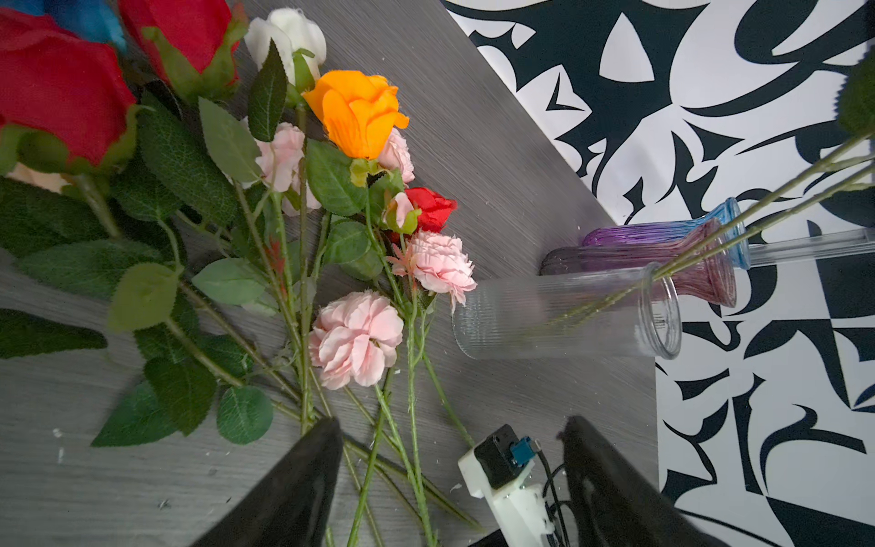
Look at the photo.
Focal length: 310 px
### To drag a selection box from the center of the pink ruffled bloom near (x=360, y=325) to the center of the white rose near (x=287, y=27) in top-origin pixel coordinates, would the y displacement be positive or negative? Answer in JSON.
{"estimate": "negative"}

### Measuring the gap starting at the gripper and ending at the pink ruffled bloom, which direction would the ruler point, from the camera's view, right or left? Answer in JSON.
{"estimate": "left"}

